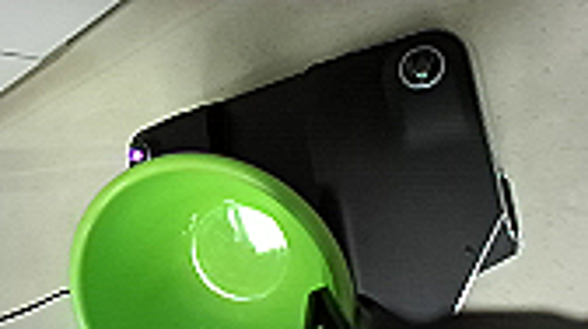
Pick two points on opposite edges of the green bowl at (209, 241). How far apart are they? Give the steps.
Physical size ~ 12.5 cm
Endpoints: (75, 241), (330, 241)
Size in the image = 330 - 75 = 255 px
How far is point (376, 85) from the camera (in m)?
0.43
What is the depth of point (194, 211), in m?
0.18
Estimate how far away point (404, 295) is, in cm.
40.7
